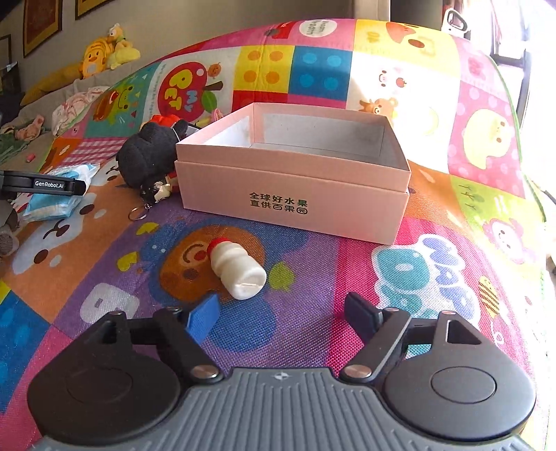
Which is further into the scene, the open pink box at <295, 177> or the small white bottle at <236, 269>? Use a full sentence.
Of the open pink box at <295, 177> and the small white bottle at <236, 269>, the camera is farther from the open pink box.
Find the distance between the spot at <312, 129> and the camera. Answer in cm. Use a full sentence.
The camera sees the spot at <312, 129> at a depth of 35.2 centimetres.
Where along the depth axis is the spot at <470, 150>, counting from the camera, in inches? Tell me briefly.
The spot at <470, 150> sits 14.6 inches from the camera.
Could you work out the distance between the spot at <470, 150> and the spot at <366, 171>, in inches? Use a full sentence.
The segment joining the spot at <470, 150> and the spot at <366, 171> has a length of 14.5 inches.
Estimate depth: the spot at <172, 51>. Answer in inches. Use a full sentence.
From the lens, the spot at <172, 51> is about 40.8 inches away.
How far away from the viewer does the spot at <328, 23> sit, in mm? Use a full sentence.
The estimated depth of the spot at <328, 23> from the camera is 365 millimetres.
